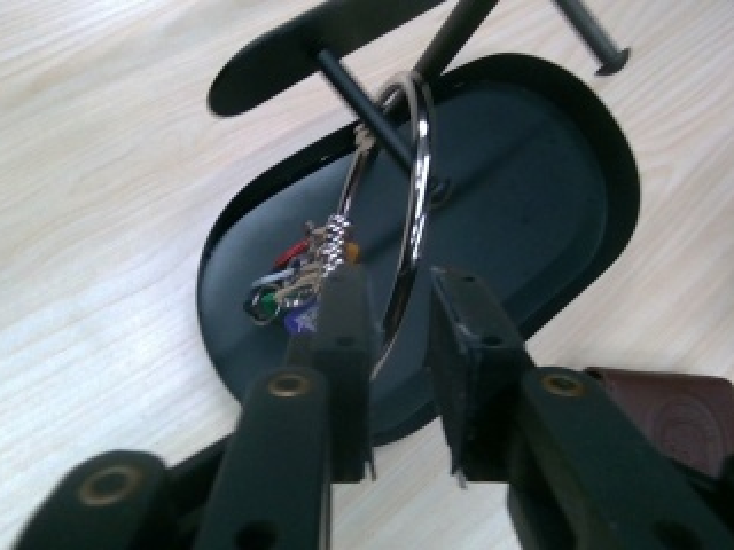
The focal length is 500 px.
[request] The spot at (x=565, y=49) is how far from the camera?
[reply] ~37.2 centimetres
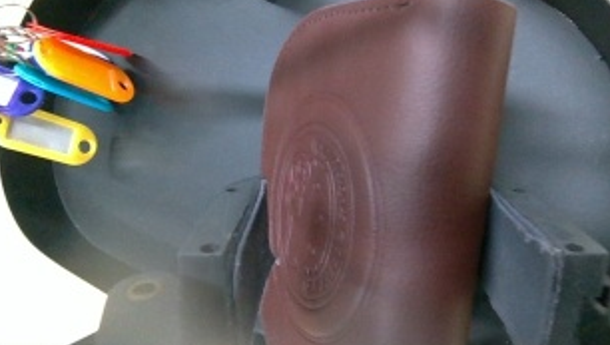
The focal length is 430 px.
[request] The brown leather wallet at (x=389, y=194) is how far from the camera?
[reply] ~7.7 centimetres
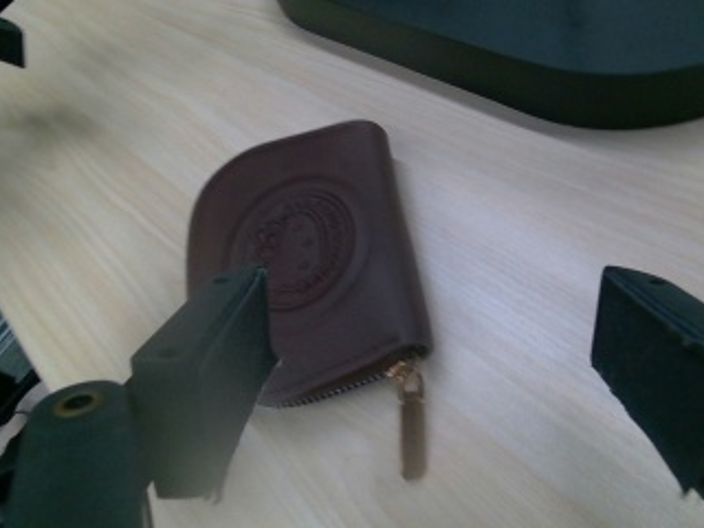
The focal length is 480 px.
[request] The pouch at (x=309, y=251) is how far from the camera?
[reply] ~17.2 centimetres
